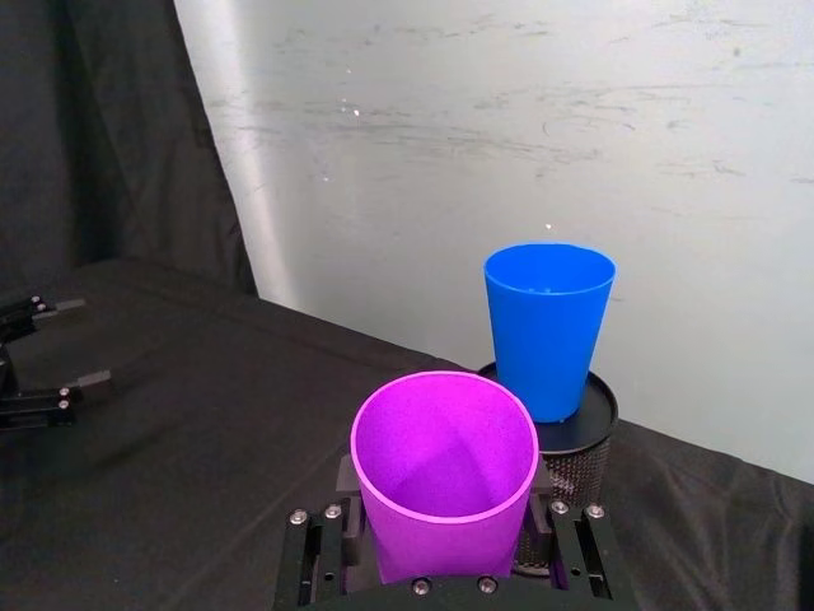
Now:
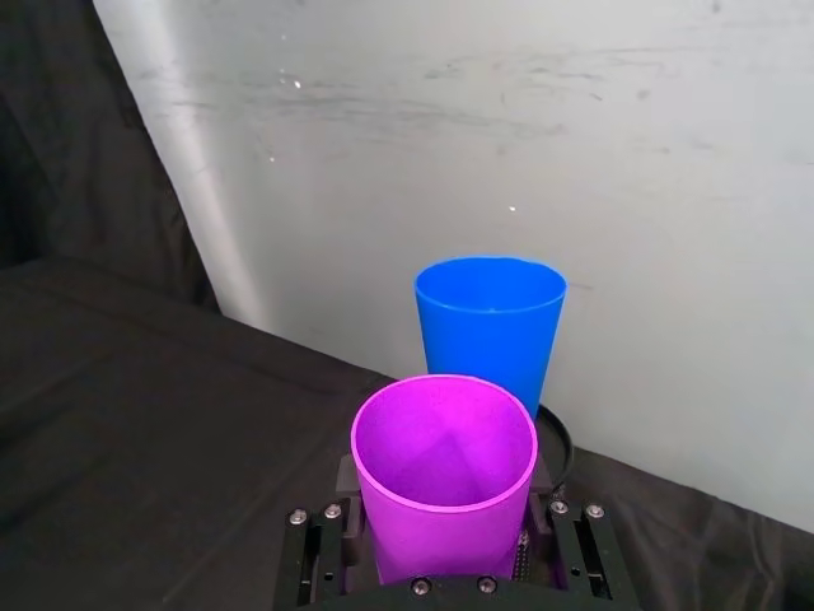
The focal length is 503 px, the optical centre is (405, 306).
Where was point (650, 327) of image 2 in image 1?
[675, 338]
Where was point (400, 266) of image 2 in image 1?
[439, 280]
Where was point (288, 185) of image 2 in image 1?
[339, 203]
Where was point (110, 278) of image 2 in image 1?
[181, 275]
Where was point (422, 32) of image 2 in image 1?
[475, 69]
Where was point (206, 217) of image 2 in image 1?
[258, 231]
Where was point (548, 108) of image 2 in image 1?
[586, 136]
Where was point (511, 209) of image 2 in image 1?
[548, 226]
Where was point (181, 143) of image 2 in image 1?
[242, 163]
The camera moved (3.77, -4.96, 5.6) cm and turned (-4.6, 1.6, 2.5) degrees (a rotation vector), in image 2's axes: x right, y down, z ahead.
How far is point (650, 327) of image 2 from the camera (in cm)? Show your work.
Same point in image 1: (675, 338)
Lens distortion: small
Corrected for the turn = (675, 338) rotated by (4.6, -1.6, -2.5) degrees = (657, 286)
Shift in y = 286 - 327 = -41 px
Pixels from centre = 286 - 306 = -20 px
Depth = (focal length * move down - pixels from centre * move ahead) / shift = (503 * (-4.96) - (-20) * 5.6) / (-41) = (-2494.88 - (-112)) / (-41) = -2382.88 / (-41) = 58.1 cm
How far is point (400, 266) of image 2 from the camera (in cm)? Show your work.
Same point in image 1: (439, 280)
Lens distortion: small
Corrected for the turn = (439, 280) rotated by (4.6, -1.6, -2.5) degrees = (423, 238)
Shift in y = 238 - 266 = -28 px
Pixels from centre = 238 - 306 = -68 px
Depth = (focal length * move down - pixels from centre * move ahead) / shift = (503 * (-4.96) - (-68) * 5.6) / (-28) = (-2494.88 - (-380.8)) / (-28) = -2114.08 / (-28) = 75.5 cm
